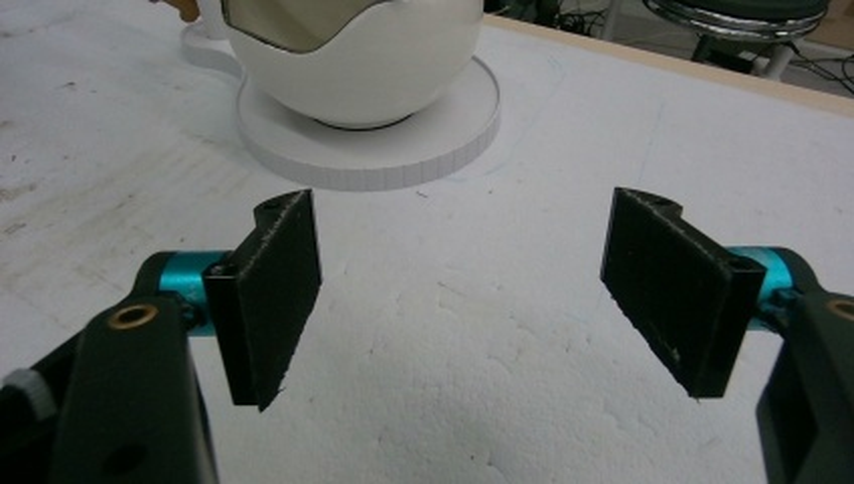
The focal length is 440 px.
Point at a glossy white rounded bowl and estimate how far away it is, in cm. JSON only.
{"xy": [357, 83], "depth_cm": 20.1}
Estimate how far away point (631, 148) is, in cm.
26.5
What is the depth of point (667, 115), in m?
0.291
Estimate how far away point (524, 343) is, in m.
0.176
